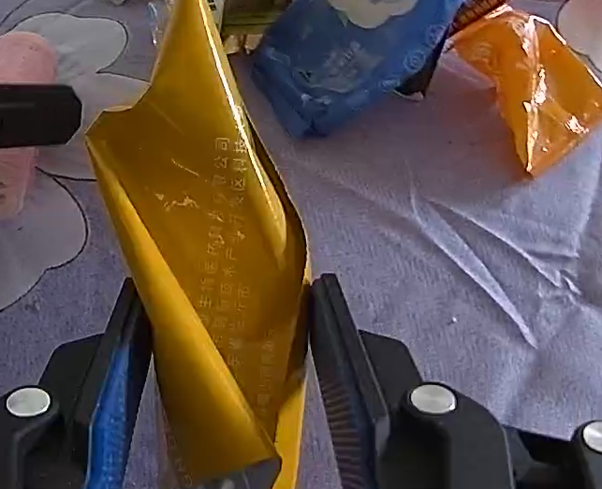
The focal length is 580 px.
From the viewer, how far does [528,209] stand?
0.605 feet

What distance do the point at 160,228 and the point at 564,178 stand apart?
15.0 centimetres

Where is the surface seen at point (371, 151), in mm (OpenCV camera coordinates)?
(24, -32, 196)

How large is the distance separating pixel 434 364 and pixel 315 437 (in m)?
0.038

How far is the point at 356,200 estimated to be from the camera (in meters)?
0.184

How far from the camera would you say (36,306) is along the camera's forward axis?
157mm

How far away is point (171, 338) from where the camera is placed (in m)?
0.097

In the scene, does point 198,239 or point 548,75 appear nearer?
point 198,239

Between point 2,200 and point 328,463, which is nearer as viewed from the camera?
point 328,463

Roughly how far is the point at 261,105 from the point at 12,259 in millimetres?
103

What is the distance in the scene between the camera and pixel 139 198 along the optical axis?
10.7cm

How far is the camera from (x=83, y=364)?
3.41 inches

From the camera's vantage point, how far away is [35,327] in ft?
0.506

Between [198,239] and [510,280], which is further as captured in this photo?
[510,280]

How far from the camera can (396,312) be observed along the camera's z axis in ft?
0.533

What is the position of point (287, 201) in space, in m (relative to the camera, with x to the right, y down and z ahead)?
(-0.003, -0.009, 0.117)

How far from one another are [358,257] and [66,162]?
0.339 ft
